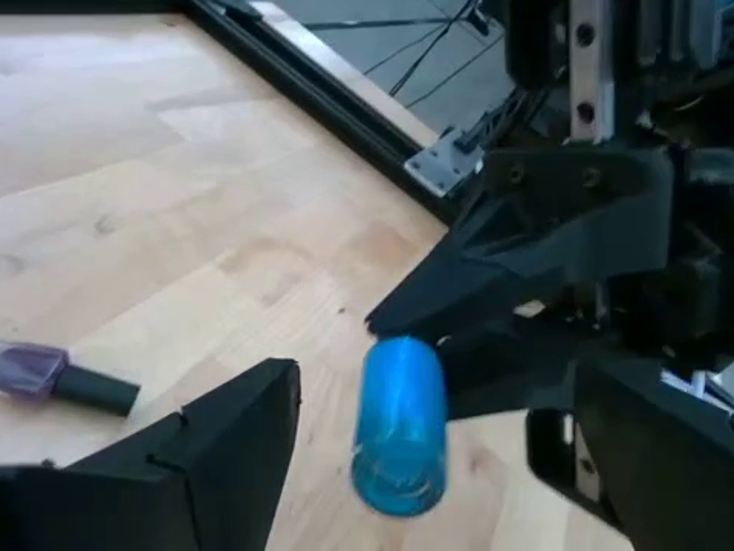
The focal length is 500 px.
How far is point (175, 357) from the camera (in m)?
0.255
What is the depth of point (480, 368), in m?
0.130
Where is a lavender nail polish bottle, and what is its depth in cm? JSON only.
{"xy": [22, 369], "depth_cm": 20.1}
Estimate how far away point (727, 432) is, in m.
0.068
